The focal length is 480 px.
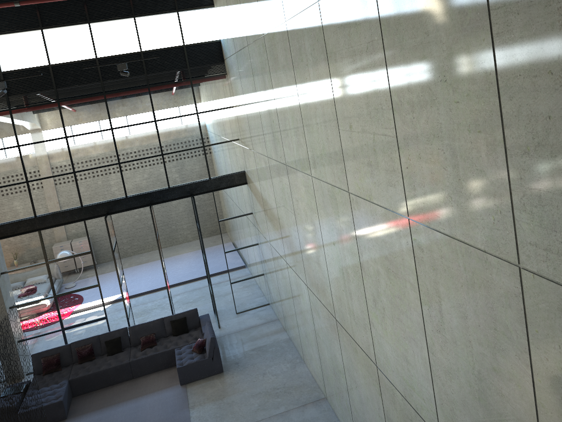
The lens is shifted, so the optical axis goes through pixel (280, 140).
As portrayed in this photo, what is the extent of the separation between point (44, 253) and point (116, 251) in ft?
5.50

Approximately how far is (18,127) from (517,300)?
11.5m

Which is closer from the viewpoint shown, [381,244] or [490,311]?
[490,311]

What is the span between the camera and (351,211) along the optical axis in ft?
19.3

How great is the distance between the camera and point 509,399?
354cm

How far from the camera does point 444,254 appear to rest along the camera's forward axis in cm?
401

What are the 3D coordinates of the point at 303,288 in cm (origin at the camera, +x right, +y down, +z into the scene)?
(42, 282, 916)

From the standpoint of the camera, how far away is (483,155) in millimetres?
3268

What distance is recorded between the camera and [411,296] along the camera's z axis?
475cm

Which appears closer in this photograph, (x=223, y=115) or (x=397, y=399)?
(x=397, y=399)

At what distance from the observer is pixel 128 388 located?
10.6m

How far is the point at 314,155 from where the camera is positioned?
6.88 m

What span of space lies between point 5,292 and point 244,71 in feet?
26.1

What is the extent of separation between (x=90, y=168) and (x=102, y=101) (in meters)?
1.68

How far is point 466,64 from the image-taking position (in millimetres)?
3250

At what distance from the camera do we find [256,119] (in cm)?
1027

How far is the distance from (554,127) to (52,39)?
11.6 m

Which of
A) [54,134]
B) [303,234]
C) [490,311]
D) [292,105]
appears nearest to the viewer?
[490,311]

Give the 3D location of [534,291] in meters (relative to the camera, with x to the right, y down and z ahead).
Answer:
(1.61, 0.96, 3.05)

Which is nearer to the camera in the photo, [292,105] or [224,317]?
[292,105]

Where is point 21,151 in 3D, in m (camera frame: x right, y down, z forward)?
(-6.25, 0.27, 11.58)

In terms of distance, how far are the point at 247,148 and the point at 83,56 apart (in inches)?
180

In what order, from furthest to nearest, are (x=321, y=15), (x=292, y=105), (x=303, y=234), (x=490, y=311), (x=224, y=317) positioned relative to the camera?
(x=224, y=317) > (x=303, y=234) > (x=292, y=105) > (x=321, y=15) > (x=490, y=311)
